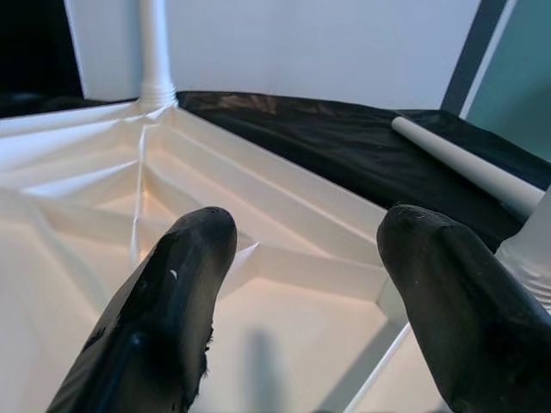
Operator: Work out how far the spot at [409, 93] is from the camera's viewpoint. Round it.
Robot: 33 in.
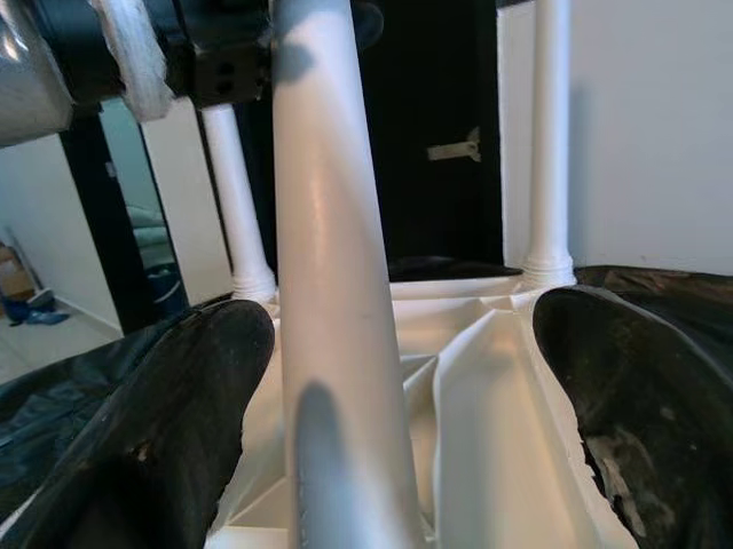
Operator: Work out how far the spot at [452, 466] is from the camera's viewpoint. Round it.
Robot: 10 in.
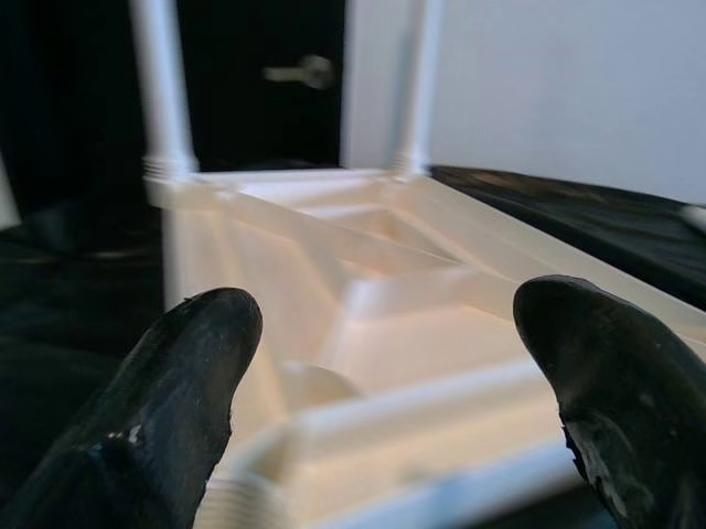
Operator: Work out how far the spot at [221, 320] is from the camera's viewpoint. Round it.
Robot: 3 in.
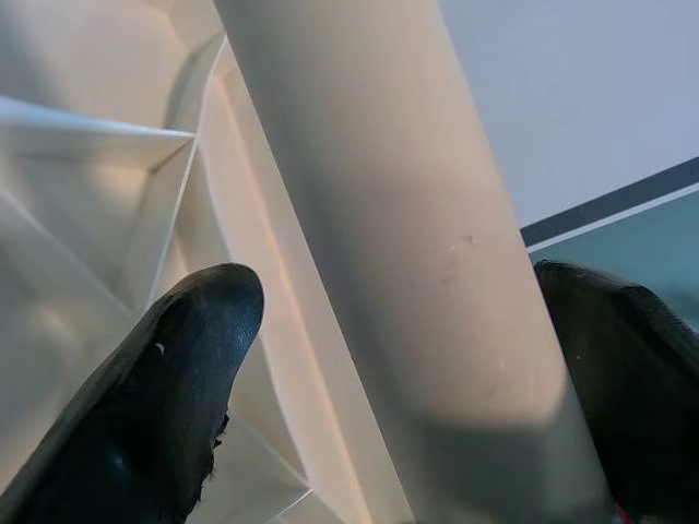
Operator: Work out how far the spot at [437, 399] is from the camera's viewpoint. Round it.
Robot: 3 in.
